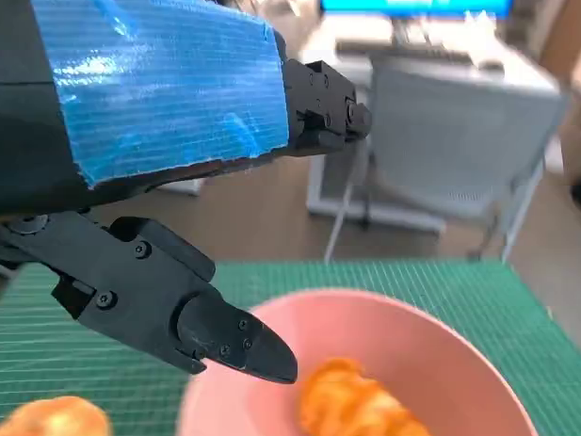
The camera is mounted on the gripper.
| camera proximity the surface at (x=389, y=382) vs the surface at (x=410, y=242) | the surface at (x=389, y=382) |
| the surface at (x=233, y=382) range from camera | 24.4 centimetres |
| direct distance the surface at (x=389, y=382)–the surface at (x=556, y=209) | 220.2 centimetres |
